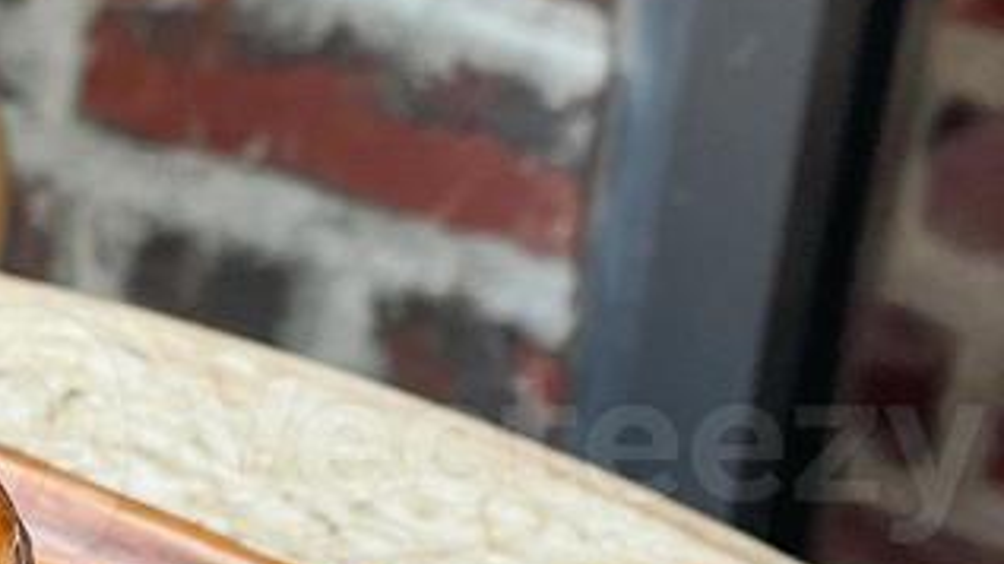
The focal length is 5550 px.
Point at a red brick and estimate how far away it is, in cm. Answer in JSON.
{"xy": [330, 109], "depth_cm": 207.2}
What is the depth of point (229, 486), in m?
1.362
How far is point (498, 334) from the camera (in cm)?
205.4
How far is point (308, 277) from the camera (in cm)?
212.2
